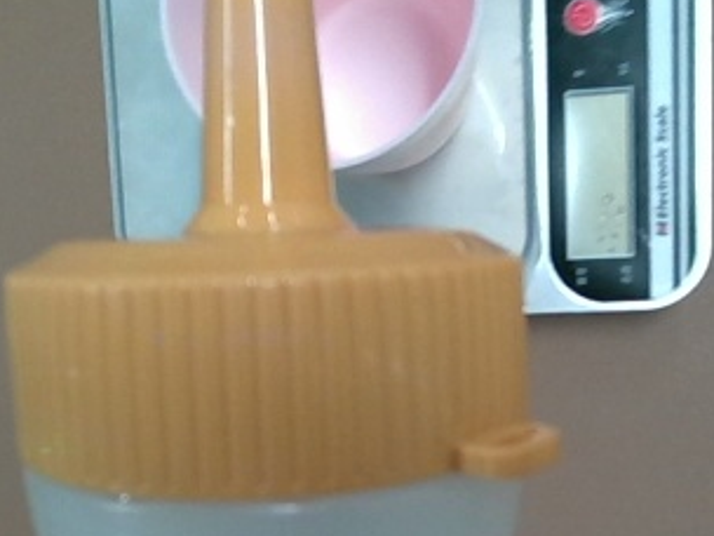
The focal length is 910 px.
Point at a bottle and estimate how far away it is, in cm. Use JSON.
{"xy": [283, 440], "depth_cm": 7.1}
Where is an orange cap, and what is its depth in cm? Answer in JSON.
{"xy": [283, 353], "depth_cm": 7.0}
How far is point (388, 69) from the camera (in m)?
0.291
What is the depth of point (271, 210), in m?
0.080
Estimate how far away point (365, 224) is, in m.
0.300
